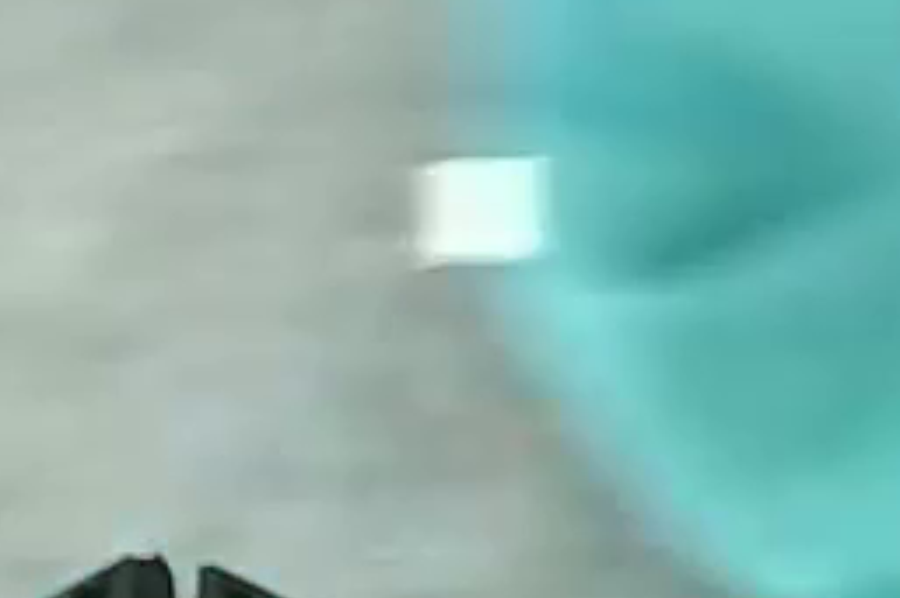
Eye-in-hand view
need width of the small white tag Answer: 19 millimetres.
